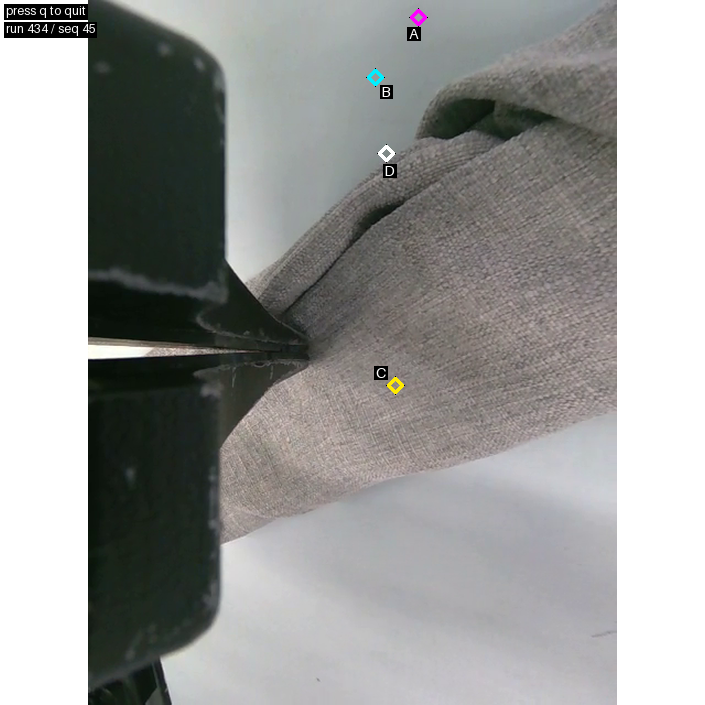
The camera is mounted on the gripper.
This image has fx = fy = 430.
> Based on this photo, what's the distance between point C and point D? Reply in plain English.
The estimated distance from point D to point C is 6.7 centimeters.
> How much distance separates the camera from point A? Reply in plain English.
Measured from the camera, point A is 10.6 centimeters away.
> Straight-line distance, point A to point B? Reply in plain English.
The estimated distance from point B to point A is 1.6 centimeters.
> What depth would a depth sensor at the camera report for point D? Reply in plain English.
From where the picture was taken, point D is about 12.1 centimeters away.
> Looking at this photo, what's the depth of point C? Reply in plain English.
The distance from the camera to point C is 13.1 centimeters.
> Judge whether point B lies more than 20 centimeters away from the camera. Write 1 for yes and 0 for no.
0
